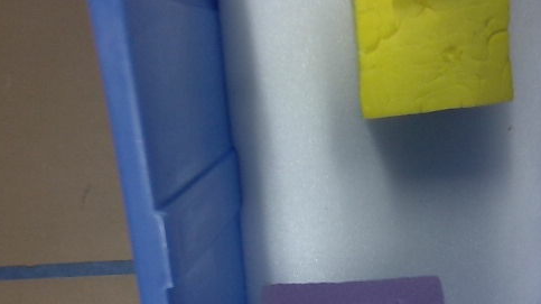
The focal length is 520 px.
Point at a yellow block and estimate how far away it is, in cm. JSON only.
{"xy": [434, 15], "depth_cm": 20.3}
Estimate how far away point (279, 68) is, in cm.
27.5
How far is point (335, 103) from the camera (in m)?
0.28
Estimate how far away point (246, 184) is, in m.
0.29
